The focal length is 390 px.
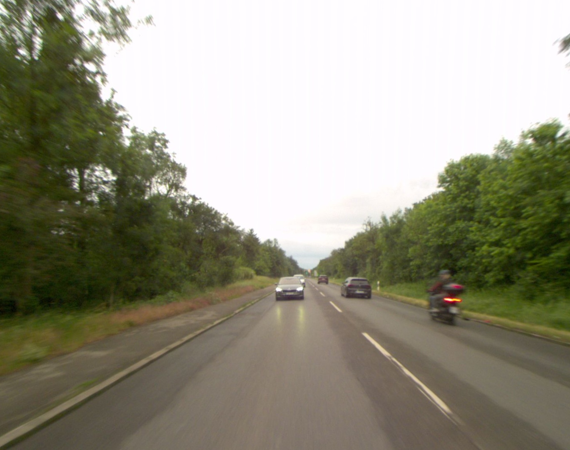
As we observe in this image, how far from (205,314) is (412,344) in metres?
9.36

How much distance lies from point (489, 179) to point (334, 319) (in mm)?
11886

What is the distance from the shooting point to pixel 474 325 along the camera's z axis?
9.69m

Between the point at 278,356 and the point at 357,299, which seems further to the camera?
the point at 357,299

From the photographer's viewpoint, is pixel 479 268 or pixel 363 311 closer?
pixel 363 311

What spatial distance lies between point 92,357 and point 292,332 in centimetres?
515

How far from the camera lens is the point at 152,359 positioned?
24.6 feet

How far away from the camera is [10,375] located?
6068mm

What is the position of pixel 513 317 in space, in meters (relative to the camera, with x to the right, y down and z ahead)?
(8.44, 3.41, 13.58)

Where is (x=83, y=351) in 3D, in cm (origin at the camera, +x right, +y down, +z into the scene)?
(-433, 274, 818)

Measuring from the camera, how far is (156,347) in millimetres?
8712

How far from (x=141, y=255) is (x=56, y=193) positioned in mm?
4647

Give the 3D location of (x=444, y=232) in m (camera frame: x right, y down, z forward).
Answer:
(10.45, 0.55, 24.93)

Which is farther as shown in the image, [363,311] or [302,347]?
[363,311]

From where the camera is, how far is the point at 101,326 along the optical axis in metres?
9.87

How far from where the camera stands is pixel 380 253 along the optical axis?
49.1 metres

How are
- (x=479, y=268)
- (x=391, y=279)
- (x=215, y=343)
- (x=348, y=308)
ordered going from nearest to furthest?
1. (x=215, y=343)
2. (x=348, y=308)
3. (x=479, y=268)
4. (x=391, y=279)

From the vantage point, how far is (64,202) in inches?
461

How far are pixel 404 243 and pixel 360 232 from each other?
24736 millimetres

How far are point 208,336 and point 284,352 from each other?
3.35 m

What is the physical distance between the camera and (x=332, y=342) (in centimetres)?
898

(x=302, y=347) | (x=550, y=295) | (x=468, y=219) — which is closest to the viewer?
(x=302, y=347)

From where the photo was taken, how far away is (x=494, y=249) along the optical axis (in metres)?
17.2
